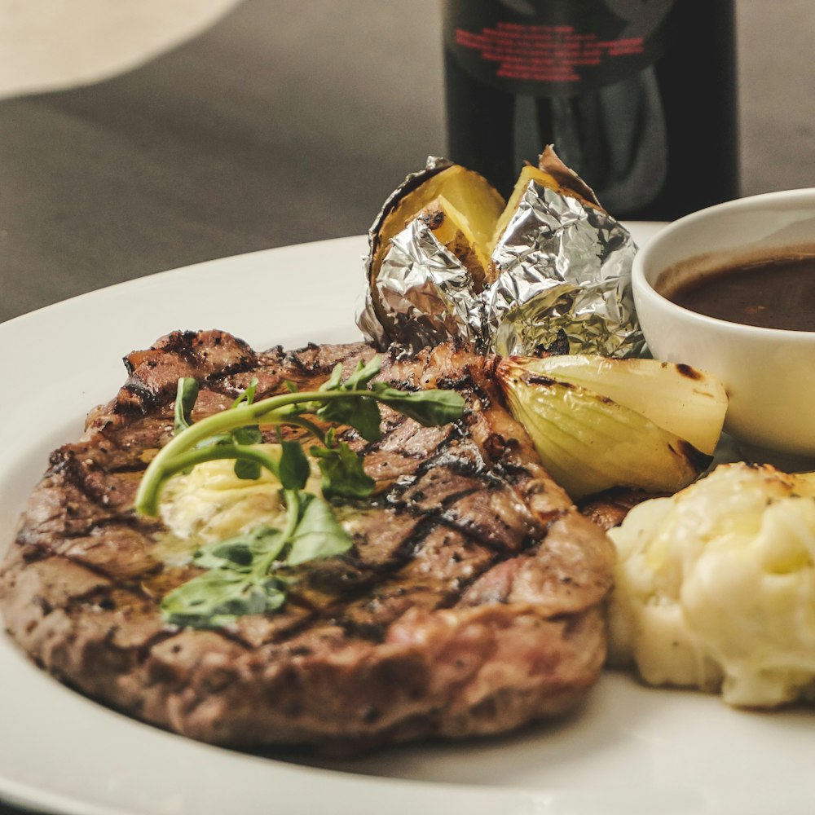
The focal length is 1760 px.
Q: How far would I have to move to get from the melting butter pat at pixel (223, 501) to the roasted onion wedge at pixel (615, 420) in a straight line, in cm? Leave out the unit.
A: 8.9
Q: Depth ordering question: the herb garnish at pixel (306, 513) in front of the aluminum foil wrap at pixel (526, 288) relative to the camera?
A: yes
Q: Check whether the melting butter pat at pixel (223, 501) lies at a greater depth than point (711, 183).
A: no
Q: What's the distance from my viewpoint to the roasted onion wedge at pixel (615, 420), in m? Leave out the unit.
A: 0.383
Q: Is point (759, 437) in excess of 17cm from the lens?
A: yes
